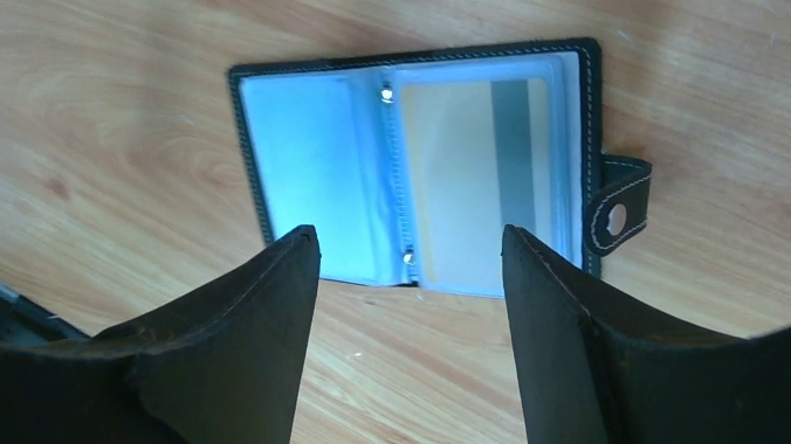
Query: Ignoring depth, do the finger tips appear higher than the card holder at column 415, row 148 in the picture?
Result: no
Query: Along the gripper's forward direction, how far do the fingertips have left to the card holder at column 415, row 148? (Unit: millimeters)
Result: 52 mm
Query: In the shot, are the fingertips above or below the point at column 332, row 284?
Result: above
